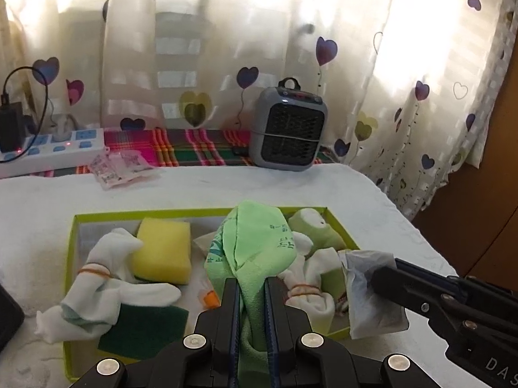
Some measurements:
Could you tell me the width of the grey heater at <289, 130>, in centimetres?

~11.3cm

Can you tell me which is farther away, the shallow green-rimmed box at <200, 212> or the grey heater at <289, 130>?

The grey heater

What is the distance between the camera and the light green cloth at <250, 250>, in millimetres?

~142mm

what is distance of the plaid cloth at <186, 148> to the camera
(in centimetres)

~45.1cm

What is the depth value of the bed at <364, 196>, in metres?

~0.445m

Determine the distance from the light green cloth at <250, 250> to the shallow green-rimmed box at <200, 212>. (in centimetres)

~13.6cm

